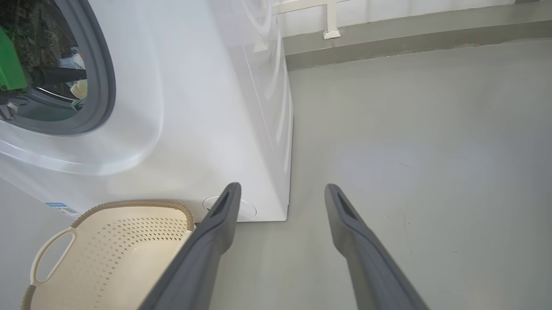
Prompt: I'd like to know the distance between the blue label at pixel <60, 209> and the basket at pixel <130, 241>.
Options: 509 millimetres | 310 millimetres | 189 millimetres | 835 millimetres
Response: 189 millimetres

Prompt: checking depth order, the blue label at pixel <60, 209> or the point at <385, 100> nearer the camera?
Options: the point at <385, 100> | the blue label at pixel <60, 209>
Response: the blue label at pixel <60, 209>

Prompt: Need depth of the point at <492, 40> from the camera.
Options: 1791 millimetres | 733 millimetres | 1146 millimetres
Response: 733 millimetres

